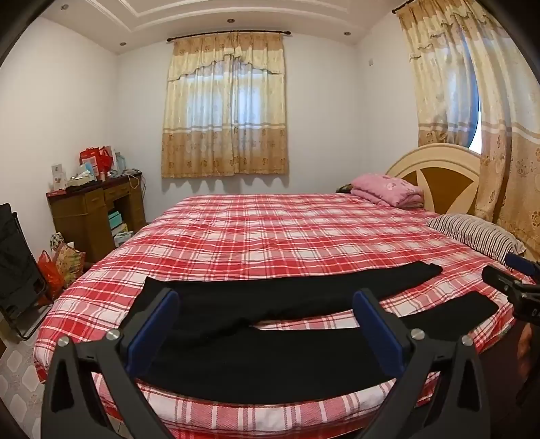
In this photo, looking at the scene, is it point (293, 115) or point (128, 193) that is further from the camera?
point (293, 115)

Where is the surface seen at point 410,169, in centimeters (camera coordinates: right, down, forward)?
(125.2, -46.2, 151.9)

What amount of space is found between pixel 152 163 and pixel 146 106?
2.605ft

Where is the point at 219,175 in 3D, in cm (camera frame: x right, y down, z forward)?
(-58.4, -51.9, 234.7)

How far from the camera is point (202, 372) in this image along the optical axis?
9.79 inches

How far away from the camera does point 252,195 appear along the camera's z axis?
159.5 cm

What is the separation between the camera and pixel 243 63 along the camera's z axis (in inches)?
78.77

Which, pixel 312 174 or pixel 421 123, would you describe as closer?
pixel 421 123

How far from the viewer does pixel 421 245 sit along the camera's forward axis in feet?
2.38

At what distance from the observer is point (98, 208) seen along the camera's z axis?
4.600 feet

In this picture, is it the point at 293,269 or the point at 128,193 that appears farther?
the point at 128,193

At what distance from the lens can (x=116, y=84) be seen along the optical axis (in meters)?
1.84

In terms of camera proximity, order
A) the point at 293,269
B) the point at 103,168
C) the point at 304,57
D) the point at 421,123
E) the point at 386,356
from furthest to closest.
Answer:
1. the point at 304,57
2. the point at 103,168
3. the point at 421,123
4. the point at 293,269
5. the point at 386,356

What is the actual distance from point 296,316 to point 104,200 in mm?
1993

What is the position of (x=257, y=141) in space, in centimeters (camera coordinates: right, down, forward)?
(-13.8, -90.6, 230.3)

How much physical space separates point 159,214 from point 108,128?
4.849 ft

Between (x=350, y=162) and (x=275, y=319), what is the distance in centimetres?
252.6

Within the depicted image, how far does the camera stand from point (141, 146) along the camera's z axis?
2171 millimetres

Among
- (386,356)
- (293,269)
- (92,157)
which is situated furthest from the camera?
(92,157)

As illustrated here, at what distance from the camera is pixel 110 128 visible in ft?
6.60

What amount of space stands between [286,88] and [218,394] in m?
2.71

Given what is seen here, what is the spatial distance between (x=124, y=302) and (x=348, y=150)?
8.869 feet

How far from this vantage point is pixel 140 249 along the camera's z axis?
606 millimetres
